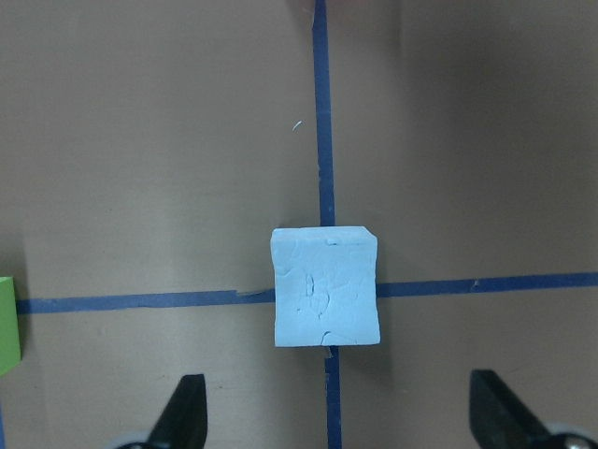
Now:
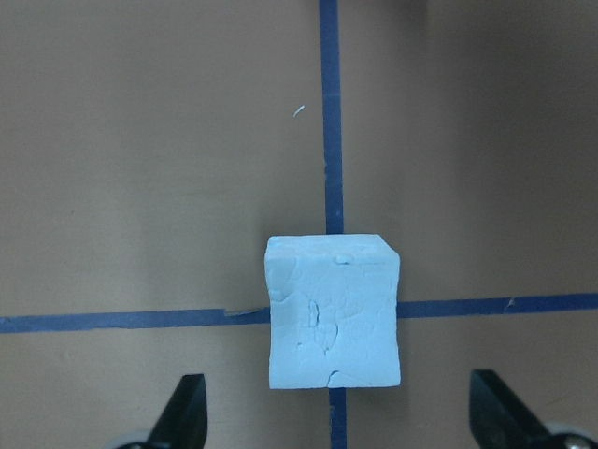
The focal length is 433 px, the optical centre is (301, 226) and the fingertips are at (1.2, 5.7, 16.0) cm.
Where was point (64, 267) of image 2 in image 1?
[103, 256]
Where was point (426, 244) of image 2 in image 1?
[404, 234]
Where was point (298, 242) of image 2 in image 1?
[297, 231]
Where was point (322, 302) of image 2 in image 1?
[316, 276]
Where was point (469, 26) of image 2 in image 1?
[435, 55]
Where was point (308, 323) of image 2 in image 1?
[306, 292]
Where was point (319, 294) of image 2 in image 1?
[314, 269]
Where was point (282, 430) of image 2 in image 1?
[285, 395]
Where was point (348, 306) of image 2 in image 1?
[337, 278]
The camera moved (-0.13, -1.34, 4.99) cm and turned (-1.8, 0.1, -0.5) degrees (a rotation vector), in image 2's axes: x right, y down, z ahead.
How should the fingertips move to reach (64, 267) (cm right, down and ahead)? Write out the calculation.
In image 1: (103, 256)
Lens distortion: small
Without the rotation = (103, 256) rotated by (1.8, -0.1, 0.5) degrees = (102, 241)
Parallax in x = 102 − 64 = 38 px
Pixels from centre = 102 − 301 = -199 px
Depth = (focal length × move right − pixels from centre × move ahead) / parallax = (433 × (-0.13) − (-199) × 4.99) / 38 = (-56.29 − (-993.01)) / 38 = 936.72 / 38 = 24.7 cm
Right of the camera = (x − centre x) × depth / focal length = (64 − 301) × 24.7 / 433 = -13.5 cm
Down from the camera = (y − centre y) × depth / focal length = (267 − 226) × 24.7 / 433 = 2.3 cm
From the fingertips = (right, down, depth) − fingertips = (-13.5, 2.3, 24.7) − (1.2, 5.7, 16.0) = (-14.7, -3.4, 8.7) cm
Between the fingers? no
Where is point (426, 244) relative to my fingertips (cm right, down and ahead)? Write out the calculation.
In image 1: (404, 234)
Lens distortion: small
Without the rotation = (404, 234) rotated by (1.8, -0.1, 0.5) degrees = (403, 221)
Parallax in x = 403 − 426 = -23 px
Pixels from centre = 403 − 301 = 102 px
Depth = (focal length × move right − pixels from centre × move ahead) / parallax = (433 × (-0.13) − 102 × 4.99) / (-23) = (-56.29 − 508.98) / (-23) = -565.27 / (-23) = 24.6 cm
Right of the camera = (x − centre x) × depth / focal length = (426 − 301) × 24.6 / 433 = 7.1 cm
Down from the camera = (y − centre y) × depth / focal length = (244 − 226) × 24.6 / 433 = 1.0 cm
From the fingertips = (right, down, depth) − fingertips = (7.1, 1.0, 24.6) − (1.2, 5.7, 16.0) = (5.9, -4.7, 8.6) cm
Between the fingers? no
